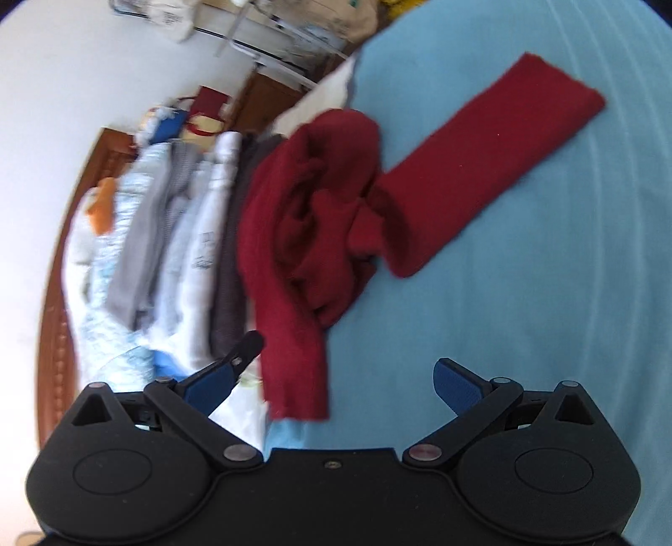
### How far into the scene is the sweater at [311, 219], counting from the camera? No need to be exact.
I'd estimate 28 cm.

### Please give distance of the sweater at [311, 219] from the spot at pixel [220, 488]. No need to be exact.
Around 25 cm.

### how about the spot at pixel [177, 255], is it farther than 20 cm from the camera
yes

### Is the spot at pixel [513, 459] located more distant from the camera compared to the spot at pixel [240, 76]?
no

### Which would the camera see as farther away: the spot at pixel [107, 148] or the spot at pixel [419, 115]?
The spot at pixel [107, 148] is deeper.

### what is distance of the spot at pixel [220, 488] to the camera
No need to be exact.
5 cm.

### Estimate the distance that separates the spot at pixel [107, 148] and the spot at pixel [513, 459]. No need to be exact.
Best guess: 156 cm.

